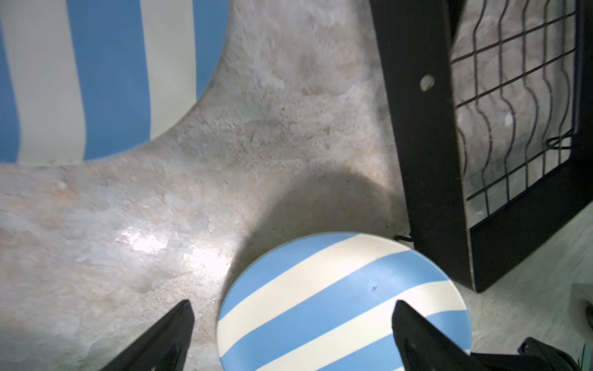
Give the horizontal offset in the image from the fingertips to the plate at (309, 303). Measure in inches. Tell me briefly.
Maybe 0.5 inches to the right.
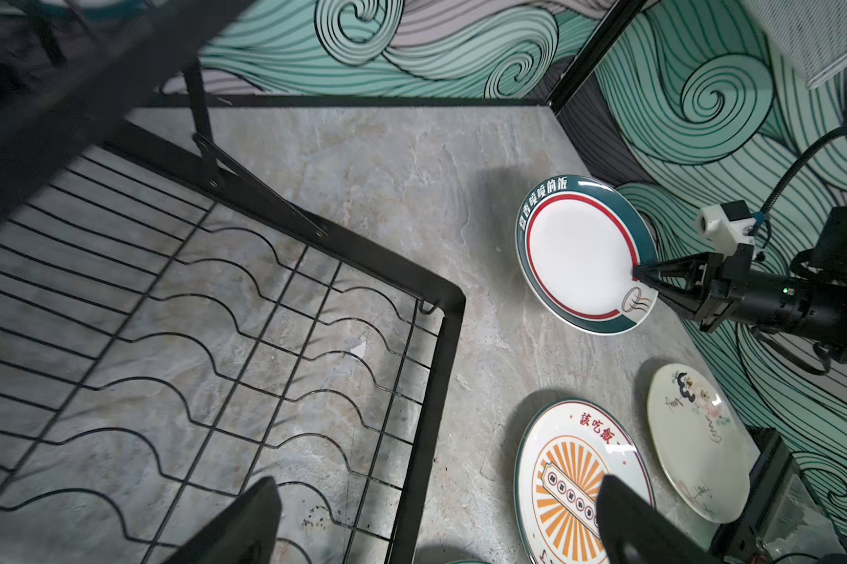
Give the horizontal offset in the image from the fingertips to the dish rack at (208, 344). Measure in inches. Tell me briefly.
Maybe 7.5 inches to the left.
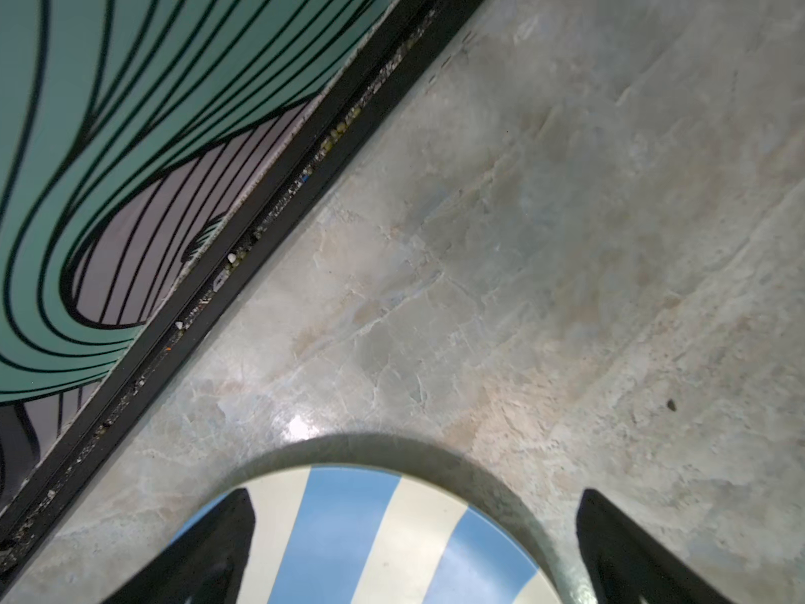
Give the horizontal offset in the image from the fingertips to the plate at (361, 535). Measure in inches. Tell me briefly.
Maybe 0.9 inches to the left.
